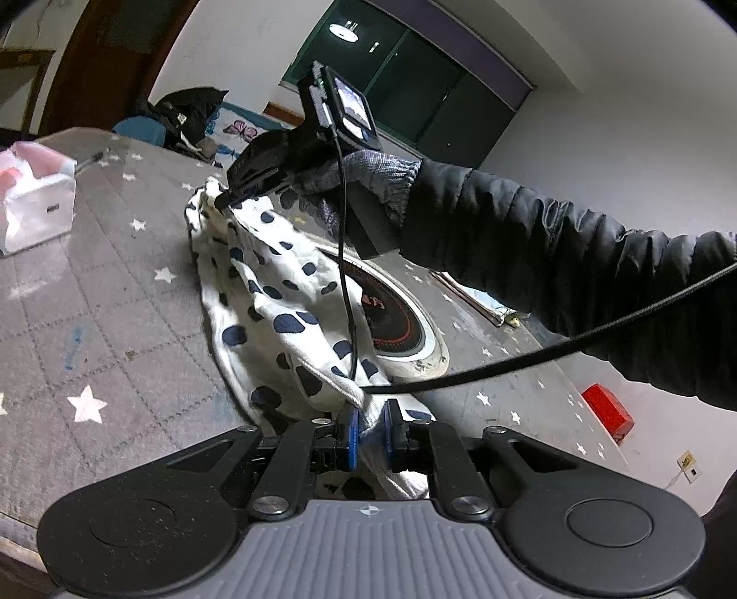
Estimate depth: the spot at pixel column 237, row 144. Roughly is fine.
The spot at pixel column 237, row 144 is at a depth of 162 cm.
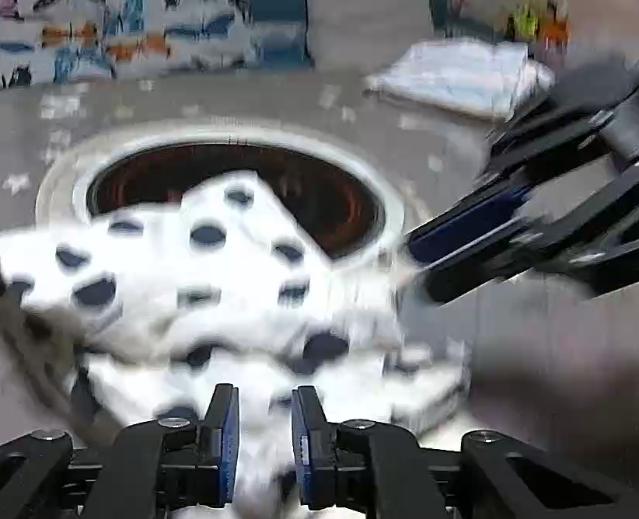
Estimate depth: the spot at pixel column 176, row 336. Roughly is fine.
The spot at pixel column 176, row 336 is at a depth of 24 cm.
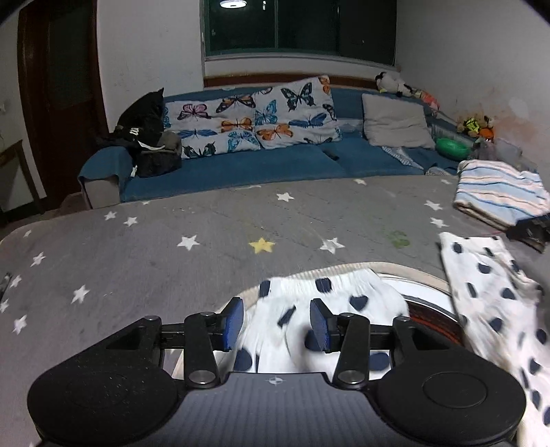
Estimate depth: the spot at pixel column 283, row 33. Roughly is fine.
The spot at pixel column 283, row 33 is at a depth of 189 cm.
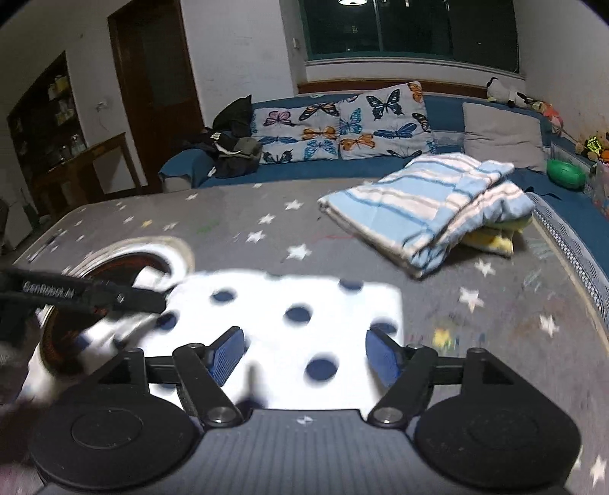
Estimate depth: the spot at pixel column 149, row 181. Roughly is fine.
The spot at pixel column 149, row 181 is at a depth of 254 cm.
